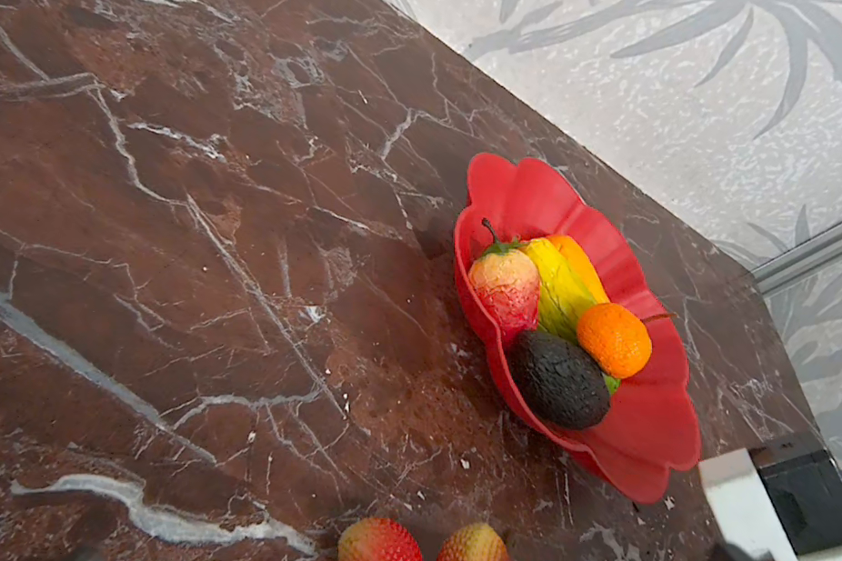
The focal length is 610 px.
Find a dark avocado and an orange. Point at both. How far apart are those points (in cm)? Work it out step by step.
Dark avocado: at (556, 373), depth: about 39.5 cm
Orange: at (610, 331), depth: about 44.5 cm
Gap in the image plane: about 5.5 cm
Depth gap = 44.5 - 39.5 = 5.0 cm
Straight-line distance = sqrt(gap in the image plane^2 + depth gap^2) = sqrt(5.5^2 + 5.0^2) = 7.4 cm
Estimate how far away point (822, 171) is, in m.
0.821
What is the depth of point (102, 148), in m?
0.315
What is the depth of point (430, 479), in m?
0.344
